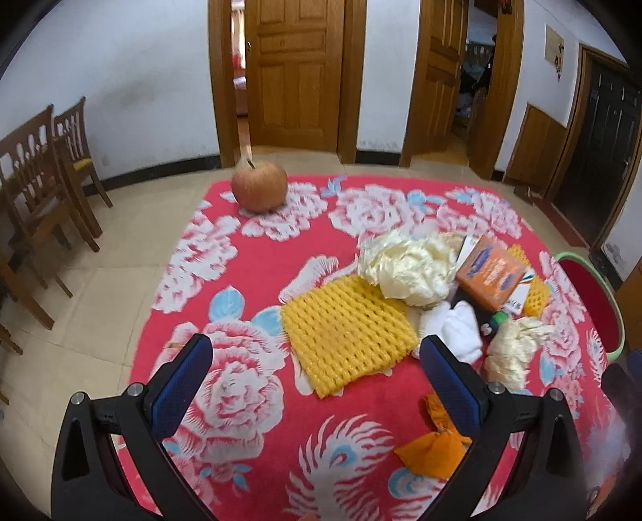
**Question:** Which sits in front relative to the camera, the spot at pixel <366, 224> or the spot at pixel <122, 279>?
**Answer:** The spot at pixel <366, 224>

**Question:** Which sits in front relative to the camera, the spot at pixel <363, 99> or the spot at pixel <354, 153>?
**Answer:** The spot at pixel <363, 99>

**Question:** Which sits in front relative to the camera, the spot at pixel <163, 402> or the spot at pixel <342, 79>?
**Answer:** The spot at pixel <163, 402>

**Question:** dist the spot at pixel <363, 99> to the spot at pixel <163, 402>? [inches]
**Answer:** 69.2 inches

**Question:** Tell me how far into the scene the spot at pixel <273, 345> sits, measured from the camera. [inches]
**Answer:** 7.0 inches

**Question:** How far is the spot at pixel <342, 79> located from the spot at pixel <273, 345>? [inches]
**Answer:** 71.4 inches

